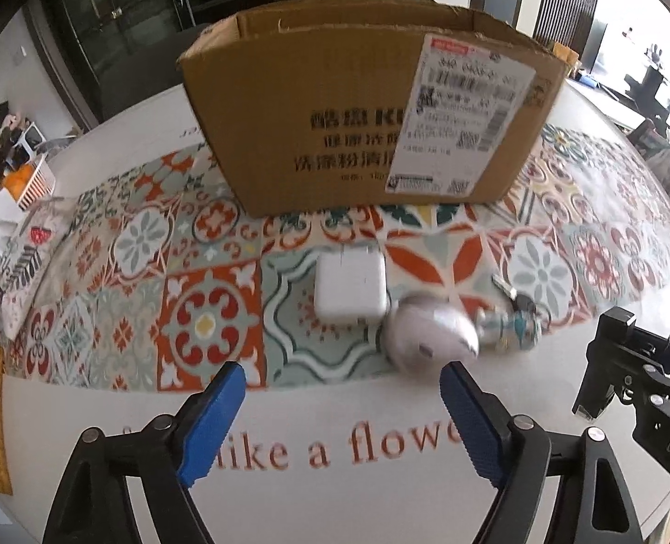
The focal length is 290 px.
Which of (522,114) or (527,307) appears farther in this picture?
(527,307)

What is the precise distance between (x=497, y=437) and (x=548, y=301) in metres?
0.18

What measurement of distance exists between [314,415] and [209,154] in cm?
29.5

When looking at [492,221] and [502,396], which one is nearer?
[502,396]

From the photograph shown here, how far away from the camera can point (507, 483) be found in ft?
0.14

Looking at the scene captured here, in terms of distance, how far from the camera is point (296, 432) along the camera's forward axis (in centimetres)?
15.9

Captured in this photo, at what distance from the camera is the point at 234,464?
0.15 meters

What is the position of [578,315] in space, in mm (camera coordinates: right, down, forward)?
(208, 33, 175)

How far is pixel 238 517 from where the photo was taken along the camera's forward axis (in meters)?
0.13

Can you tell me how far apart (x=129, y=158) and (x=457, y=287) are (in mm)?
467

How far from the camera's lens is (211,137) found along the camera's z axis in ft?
0.51

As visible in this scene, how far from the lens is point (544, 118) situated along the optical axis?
0.14 meters

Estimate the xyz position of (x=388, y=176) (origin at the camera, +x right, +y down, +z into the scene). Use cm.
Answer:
(3.8, -7.0, 19.8)

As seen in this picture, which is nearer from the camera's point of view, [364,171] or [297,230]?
[364,171]

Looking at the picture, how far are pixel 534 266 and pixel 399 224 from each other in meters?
0.12

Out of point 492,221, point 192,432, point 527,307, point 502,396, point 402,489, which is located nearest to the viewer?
point 192,432

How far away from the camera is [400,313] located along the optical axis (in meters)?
0.16

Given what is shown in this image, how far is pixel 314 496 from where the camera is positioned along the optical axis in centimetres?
13.8

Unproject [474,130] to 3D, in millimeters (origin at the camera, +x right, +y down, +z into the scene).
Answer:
(91, -95, 156)

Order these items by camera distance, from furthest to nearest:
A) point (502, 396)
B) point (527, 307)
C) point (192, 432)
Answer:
point (527, 307)
point (502, 396)
point (192, 432)

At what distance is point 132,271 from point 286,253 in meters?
0.16

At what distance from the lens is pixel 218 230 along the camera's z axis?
23.6cm

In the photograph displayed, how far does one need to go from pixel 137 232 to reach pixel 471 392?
12.50 inches
